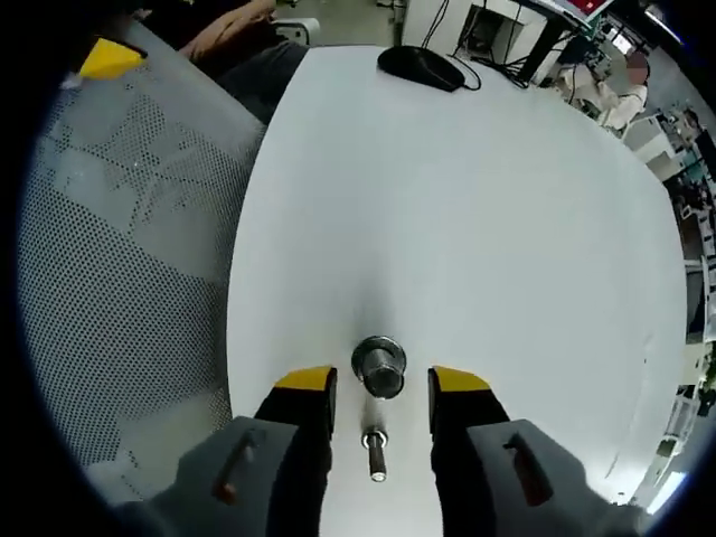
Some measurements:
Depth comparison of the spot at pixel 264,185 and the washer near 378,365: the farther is the spot at pixel 264,185.
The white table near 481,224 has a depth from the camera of 18.9 cm.
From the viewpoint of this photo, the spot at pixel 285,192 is 18.6 cm away.
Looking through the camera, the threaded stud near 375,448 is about 12.5 cm away.
